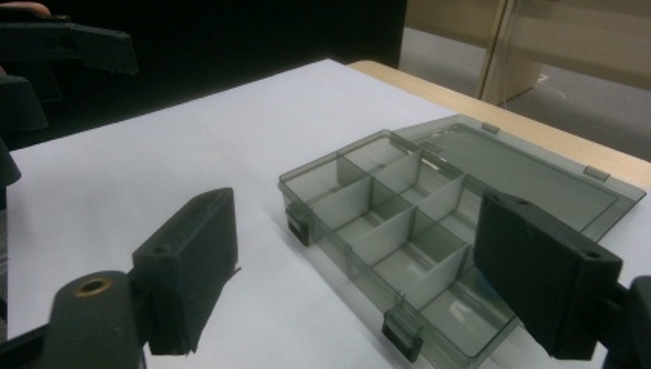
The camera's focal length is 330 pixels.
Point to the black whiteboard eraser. There isn't a black whiteboard eraser in this view.
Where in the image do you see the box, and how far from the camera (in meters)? (399, 223), 0.25 m
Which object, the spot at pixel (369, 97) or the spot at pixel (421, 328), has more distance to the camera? Farther: the spot at pixel (369, 97)
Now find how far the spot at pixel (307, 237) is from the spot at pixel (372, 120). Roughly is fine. Estimated: 0.23 m.
